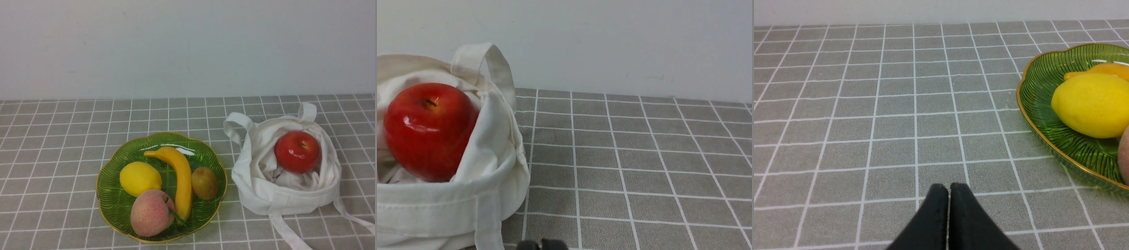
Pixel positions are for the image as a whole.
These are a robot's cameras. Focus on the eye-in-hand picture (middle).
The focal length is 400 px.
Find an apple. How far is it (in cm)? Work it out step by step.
Location: (429, 130)
Edge pixels: (409, 172), (444, 84)
Apparent size = sqrt((444 - 409)**2 + (172 - 84)**2) = 95 px
True size ~ 7.9 cm
Depth = focal length * true size / apparent size = 400 * 7.9 / 95 = 33.3 cm
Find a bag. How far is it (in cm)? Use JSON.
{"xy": [383, 216], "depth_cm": 26.8}
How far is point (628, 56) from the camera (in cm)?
54.5
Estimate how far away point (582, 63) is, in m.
0.555
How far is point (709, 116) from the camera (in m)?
0.542
